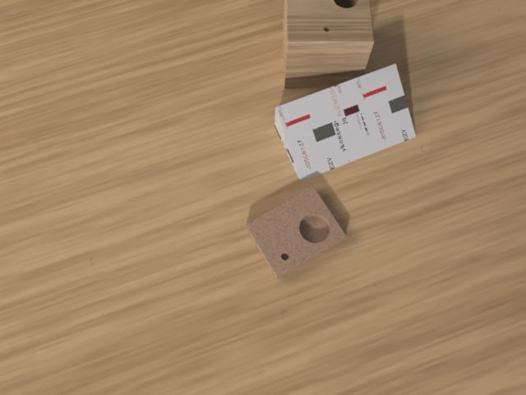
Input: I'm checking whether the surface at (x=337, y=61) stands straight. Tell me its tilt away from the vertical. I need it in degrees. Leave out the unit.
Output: 0
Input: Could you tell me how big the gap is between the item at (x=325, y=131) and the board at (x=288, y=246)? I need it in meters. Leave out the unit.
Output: 0.01
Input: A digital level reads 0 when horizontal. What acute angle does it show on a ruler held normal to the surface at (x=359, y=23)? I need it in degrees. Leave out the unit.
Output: 90
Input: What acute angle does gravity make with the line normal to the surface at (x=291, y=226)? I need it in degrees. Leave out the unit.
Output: 0
